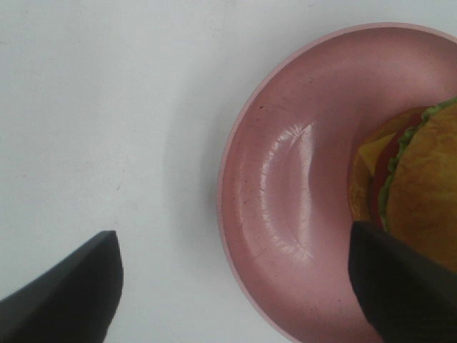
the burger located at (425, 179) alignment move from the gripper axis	Right: 9.2 cm, then up: 0.4 cm.
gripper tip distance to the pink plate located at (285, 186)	12.6 cm.
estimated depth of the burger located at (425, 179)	16.6 cm.
